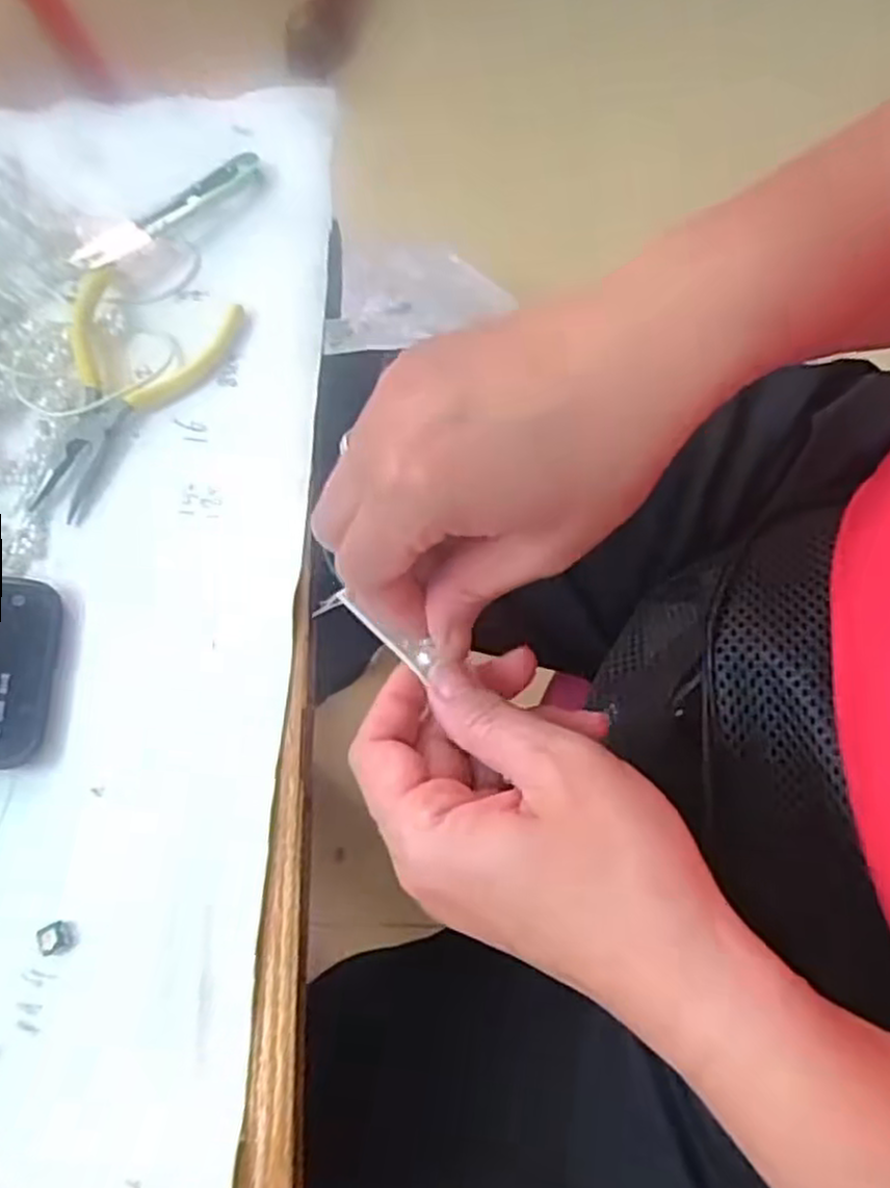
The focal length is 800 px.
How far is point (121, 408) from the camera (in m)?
0.358
